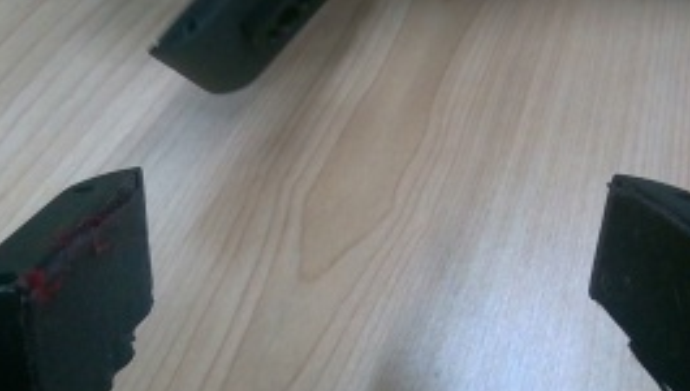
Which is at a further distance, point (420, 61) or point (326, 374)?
point (420, 61)

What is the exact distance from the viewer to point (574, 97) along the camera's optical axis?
0.195m

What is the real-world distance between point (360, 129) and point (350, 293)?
54 mm

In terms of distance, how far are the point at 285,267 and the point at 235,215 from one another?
0.020m

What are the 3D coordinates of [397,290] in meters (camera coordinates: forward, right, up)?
(0.146, 0.013, -0.024)

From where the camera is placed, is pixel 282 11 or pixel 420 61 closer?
pixel 282 11

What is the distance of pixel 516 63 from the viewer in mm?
200

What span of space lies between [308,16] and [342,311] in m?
0.071

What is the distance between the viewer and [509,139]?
0.180 meters

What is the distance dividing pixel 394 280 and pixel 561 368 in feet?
0.151

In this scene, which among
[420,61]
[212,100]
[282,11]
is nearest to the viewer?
[282,11]

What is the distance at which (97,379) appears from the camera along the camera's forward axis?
0.256 ft

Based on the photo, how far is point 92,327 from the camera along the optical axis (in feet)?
0.250

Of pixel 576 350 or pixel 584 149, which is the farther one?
pixel 584 149

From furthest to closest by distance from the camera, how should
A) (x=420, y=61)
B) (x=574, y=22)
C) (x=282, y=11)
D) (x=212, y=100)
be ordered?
(x=574, y=22)
(x=420, y=61)
(x=212, y=100)
(x=282, y=11)

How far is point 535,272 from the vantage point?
0.511 feet

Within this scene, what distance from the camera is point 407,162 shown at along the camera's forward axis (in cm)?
16.9

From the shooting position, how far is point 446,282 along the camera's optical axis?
0.492ft

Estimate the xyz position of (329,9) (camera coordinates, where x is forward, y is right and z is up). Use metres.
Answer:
(0.201, -0.006, 0.067)

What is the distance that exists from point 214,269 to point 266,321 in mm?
19

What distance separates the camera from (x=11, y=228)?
0.138m

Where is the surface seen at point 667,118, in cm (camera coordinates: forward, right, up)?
(19.7, 11.0, 2.6)

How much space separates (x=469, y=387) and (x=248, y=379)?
0.052 m
